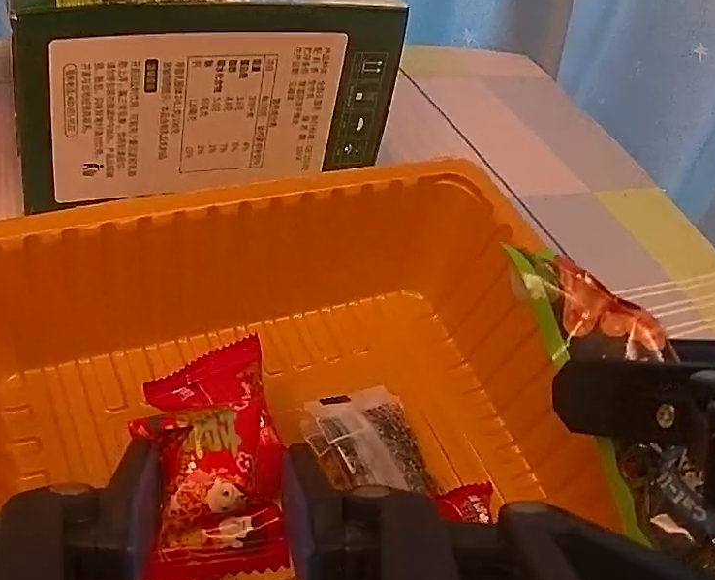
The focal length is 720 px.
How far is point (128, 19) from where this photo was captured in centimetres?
30.5

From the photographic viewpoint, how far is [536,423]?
1.067 ft

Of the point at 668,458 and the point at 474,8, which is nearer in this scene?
the point at 668,458

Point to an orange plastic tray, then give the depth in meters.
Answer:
[167,238], 0.290 meters

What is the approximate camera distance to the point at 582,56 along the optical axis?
31.11 inches

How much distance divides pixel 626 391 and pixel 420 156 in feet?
1.177

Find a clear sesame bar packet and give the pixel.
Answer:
(375, 437)

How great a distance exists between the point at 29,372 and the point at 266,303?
0.114m

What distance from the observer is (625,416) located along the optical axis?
16.1 centimetres

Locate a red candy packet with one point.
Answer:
(215,504)

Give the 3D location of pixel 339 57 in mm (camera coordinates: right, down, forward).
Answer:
(-7, -122, 367)

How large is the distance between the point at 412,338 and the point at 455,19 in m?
0.482

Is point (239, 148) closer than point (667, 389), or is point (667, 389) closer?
point (667, 389)

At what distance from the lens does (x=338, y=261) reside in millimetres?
346

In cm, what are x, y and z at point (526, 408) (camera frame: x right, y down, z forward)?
(8.0, 5.5, 33.1)

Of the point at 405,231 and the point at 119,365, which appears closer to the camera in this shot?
the point at 119,365

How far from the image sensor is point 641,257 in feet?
1.561

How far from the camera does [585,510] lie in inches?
11.80

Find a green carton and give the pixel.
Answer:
(205, 98)

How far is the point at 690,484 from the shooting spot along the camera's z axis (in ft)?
0.524
